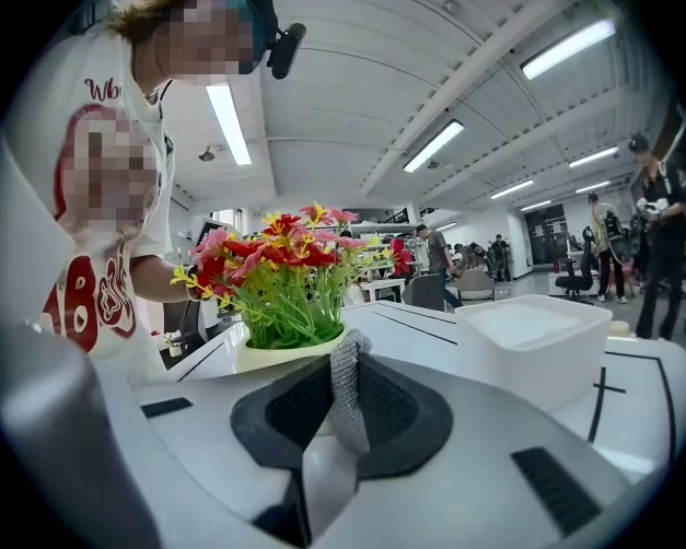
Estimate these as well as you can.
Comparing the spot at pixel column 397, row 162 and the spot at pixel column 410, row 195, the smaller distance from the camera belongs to the spot at pixel column 397, row 162.
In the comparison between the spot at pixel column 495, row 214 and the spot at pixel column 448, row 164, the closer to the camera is the spot at pixel column 448, row 164.
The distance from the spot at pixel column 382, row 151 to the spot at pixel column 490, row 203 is 12.8 ft.
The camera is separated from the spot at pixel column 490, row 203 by 12.1 ft.
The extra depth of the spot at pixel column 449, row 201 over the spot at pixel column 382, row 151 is 5.6 ft.
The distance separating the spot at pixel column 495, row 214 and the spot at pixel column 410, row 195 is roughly 8.7 ft.
